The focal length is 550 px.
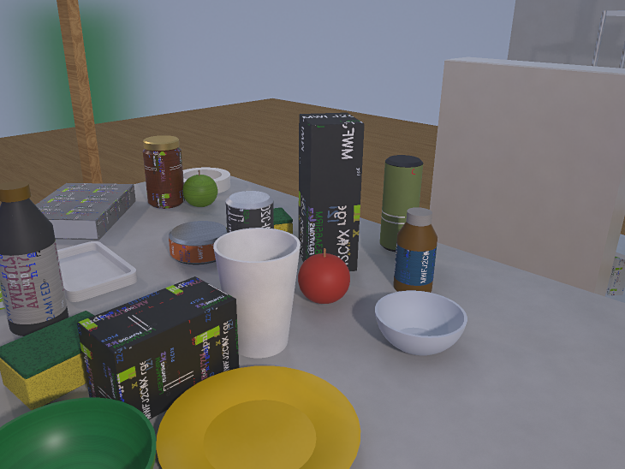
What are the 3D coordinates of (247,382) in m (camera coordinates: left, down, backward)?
(0.059, 0.136, -0.504)

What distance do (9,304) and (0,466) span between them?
0.742 feet

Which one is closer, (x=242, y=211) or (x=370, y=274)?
(x=242, y=211)

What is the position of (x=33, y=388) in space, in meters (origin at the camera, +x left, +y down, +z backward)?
(0.241, 0.134, -0.473)

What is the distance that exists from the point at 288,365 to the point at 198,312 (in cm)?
11.8

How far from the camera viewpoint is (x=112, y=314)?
1.570 ft

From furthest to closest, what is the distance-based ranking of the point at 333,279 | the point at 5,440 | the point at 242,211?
1. the point at 333,279
2. the point at 242,211
3. the point at 5,440

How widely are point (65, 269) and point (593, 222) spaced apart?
5.146ft

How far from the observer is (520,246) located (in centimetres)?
191.2

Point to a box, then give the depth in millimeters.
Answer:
(330, 185), 687 millimeters

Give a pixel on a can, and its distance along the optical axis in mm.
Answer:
(195, 241), 741 mm

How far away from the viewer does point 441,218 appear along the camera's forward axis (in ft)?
6.901

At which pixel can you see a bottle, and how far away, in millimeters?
[415,252], 659 millimeters

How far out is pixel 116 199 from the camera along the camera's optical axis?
2.952 feet

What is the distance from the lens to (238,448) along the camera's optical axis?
0.439 metres

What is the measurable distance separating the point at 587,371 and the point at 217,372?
0.363m

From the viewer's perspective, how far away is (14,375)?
0.481m

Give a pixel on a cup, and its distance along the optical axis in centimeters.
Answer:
(259, 285), 51.5 centimeters

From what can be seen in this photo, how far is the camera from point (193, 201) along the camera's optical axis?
3.091ft

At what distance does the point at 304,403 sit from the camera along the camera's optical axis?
0.486 m
